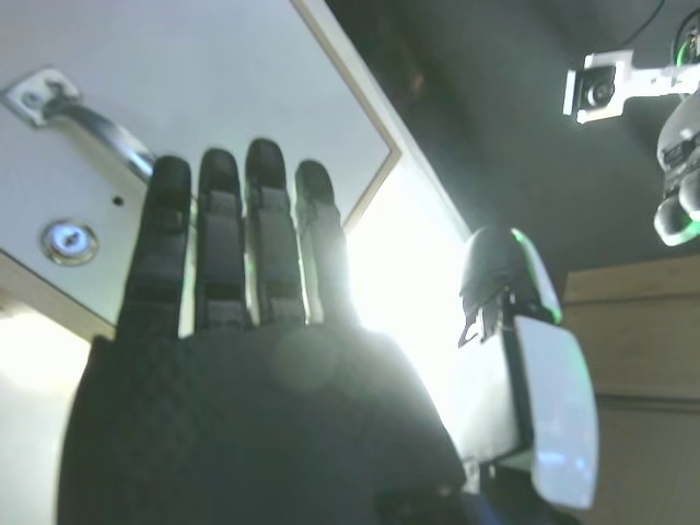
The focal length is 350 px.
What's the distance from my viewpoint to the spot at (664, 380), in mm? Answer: 1522 mm.
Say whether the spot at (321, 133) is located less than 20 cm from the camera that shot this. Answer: No.
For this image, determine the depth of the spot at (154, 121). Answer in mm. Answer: 208 mm.
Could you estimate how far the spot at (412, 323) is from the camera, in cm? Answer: 64.7 cm.
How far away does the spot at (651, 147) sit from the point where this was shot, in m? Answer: 0.659 m.
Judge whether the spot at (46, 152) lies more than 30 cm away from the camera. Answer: No.
